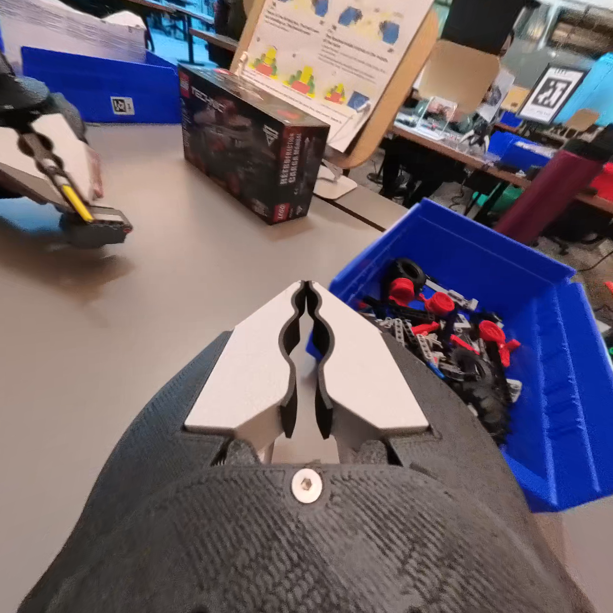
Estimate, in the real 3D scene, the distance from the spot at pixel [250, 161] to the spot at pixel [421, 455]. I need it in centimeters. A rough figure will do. Approx. 42 centimeters
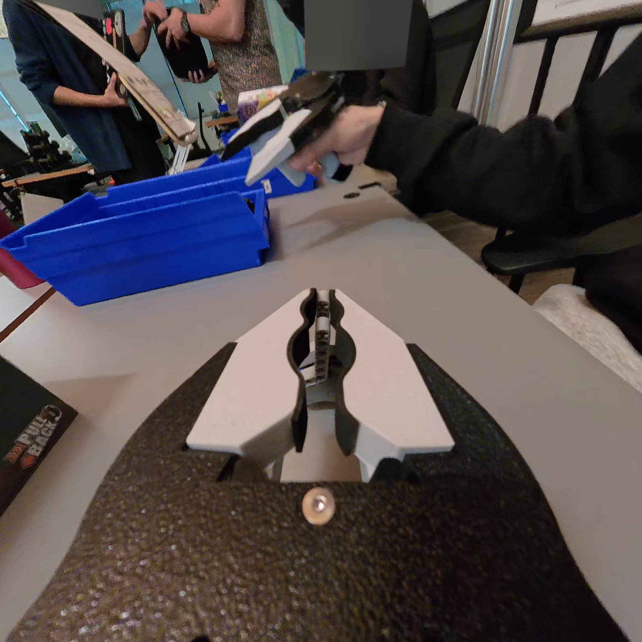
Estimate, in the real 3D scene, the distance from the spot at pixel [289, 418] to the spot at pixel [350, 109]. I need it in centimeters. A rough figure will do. Approx. 37 centimeters
